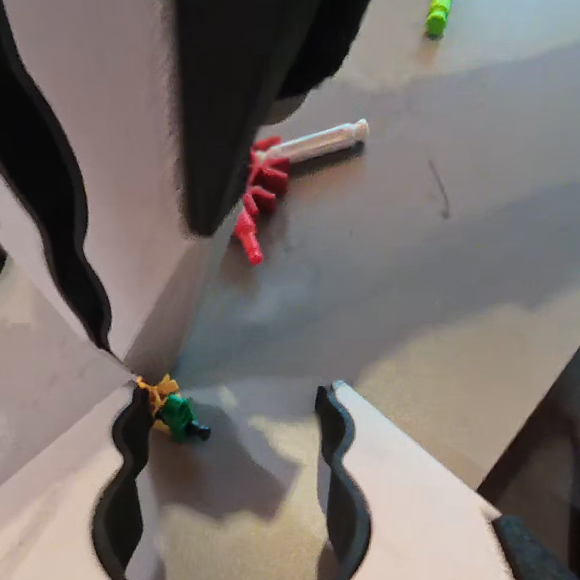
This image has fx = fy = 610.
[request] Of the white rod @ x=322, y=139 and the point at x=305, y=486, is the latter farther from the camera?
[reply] no
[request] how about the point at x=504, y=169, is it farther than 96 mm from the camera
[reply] yes
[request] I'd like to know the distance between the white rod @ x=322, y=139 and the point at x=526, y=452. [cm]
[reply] My estimate is 14.9 cm.
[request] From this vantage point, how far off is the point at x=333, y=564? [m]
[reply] Roughly 0.129 m.
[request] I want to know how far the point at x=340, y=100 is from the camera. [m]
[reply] That's 0.208 m.
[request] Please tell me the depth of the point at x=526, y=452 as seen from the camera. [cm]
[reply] Estimated at 24.7 cm.
